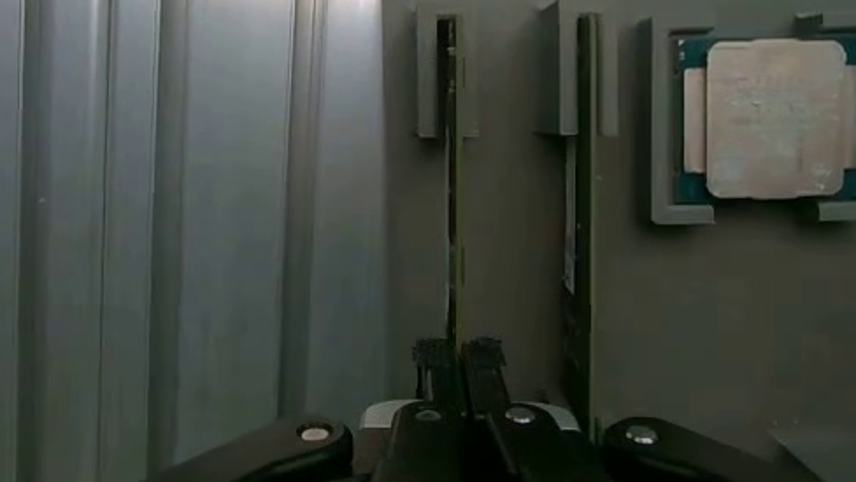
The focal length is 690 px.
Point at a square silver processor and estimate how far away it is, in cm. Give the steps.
Position in the image: (781, 97)
Opposite edges: (782, 39), (782, 198)
Span in pixels = 198 - 39 = 159 px
Real span ≈ 4.3 cm
Distance = focal length * real span / span in pixels = 690 * 4.3 / 159 = 18.7 cm
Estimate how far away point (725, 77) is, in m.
0.186
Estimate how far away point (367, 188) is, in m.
0.205
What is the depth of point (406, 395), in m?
0.205
